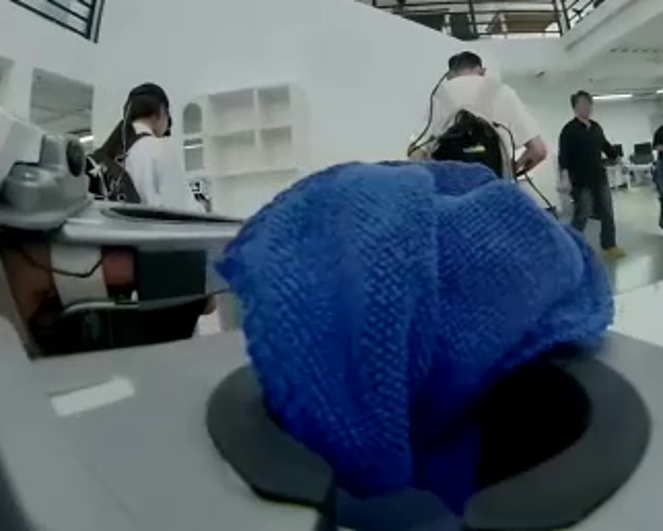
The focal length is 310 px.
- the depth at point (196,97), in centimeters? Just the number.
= 225.2
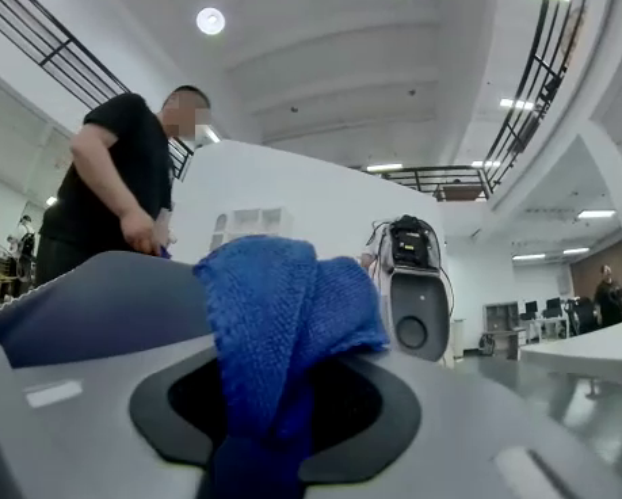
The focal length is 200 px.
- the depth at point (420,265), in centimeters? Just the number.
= 110.0
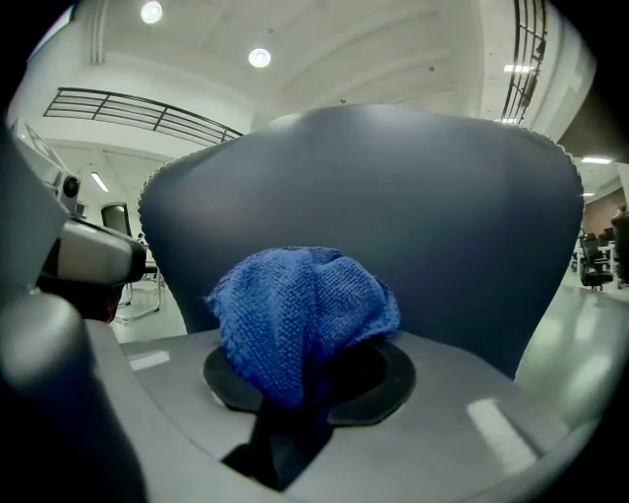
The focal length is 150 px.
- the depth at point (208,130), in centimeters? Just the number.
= 249.9
